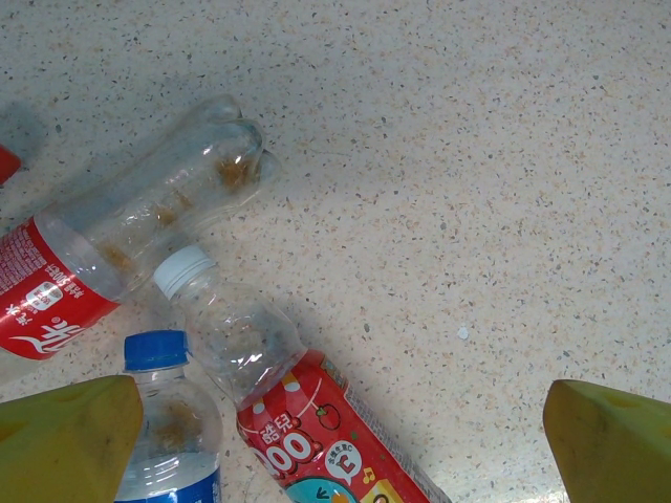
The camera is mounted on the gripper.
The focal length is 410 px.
If this photo were rotated 180 degrees, would the red-labelled bottle seen at 127,246 end up left of centre?
A) no B) yes
=> A) no
Would moving the gripper rightward in the image take it from the white-capped bottle seen at 278,383 toward the red-labelled bottle seen at 127,246?
A) yes B) no
=> B) no
After spinning the image half a turn, is the blue-capped bottle seen at 169,420 on the left-hand side?
A) yes B) no
=> B) no
If this picture were rotated 180 degrees, would the blue-capped bottle seen at 169,420 end up to the left or right of the white-capped bottle seen at 278,383?
A) right B) left
=> A) right
